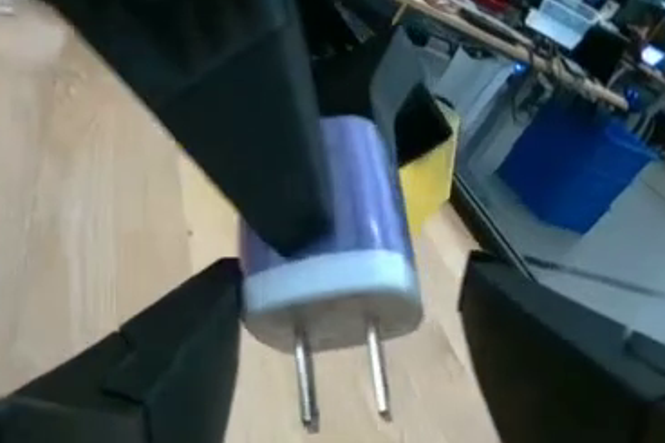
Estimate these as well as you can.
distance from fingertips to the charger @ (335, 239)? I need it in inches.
0.7
